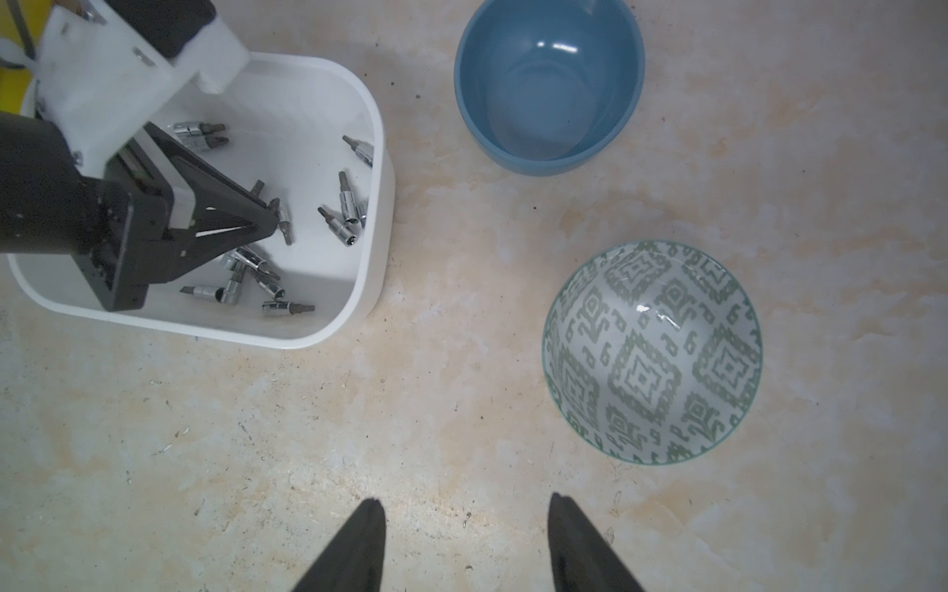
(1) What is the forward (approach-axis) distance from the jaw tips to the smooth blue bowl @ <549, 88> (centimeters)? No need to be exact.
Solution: 22 cm
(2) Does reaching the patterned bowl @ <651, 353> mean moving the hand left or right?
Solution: right
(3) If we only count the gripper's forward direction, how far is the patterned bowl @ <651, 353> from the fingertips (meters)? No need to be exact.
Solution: 0.13 m
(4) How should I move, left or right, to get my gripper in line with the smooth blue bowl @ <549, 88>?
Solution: right
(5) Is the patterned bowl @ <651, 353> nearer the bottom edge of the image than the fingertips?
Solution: no
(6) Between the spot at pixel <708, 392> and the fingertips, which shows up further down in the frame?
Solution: the fingertips
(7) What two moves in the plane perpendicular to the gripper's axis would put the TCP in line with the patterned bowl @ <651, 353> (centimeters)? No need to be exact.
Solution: right by 12 cm / down by 4 cm
